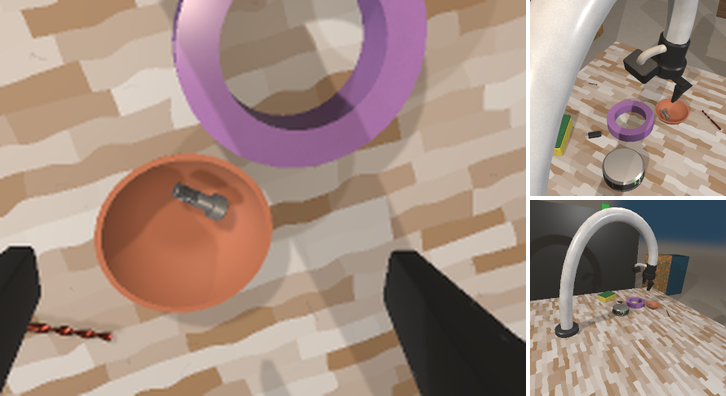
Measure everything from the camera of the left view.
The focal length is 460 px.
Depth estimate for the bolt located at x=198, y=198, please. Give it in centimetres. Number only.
22.3
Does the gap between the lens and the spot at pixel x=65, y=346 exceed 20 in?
No.
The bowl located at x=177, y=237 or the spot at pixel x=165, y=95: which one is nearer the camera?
spot at pixel x=165, y=95
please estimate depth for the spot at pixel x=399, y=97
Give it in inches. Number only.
8.5
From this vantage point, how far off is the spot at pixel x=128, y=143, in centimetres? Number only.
21.7
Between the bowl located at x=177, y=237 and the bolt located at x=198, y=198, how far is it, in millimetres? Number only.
31
